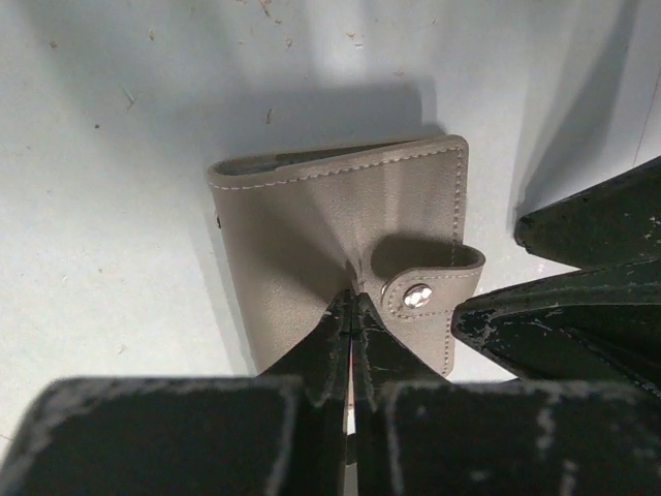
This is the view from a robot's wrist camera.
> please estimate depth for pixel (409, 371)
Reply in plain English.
Relative to the camera, pixel (409, 371) sits at a depth of 83 millimetres.
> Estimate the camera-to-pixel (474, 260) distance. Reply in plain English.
Pixel (474, 260) lies at roughly 156 millimetres from the camera.
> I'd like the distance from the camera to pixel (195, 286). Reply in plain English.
From where the picture was taken, pixel (195, 286) is about 153 millimetres away.
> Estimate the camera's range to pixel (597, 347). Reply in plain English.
The estimated depth of pixel (597, 347) from the camera is 104 millimetres.
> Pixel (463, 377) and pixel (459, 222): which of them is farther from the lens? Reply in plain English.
Checking pixel (463, 377) against pixel (459, 222), the farther from the camera turns out to be pixel (463, 377).
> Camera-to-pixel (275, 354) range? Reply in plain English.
From where the picture was taken, pixel (275, 354) is about 159 millimetres away.
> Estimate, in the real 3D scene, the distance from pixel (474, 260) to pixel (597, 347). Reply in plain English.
The actual distance between pixel (474, 260) and pixel (597, 347) is close to 57 millimetres.
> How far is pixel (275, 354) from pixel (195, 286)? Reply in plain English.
Pixel (275, 354) and pixel (195, 286) are 36 millimetres apart.
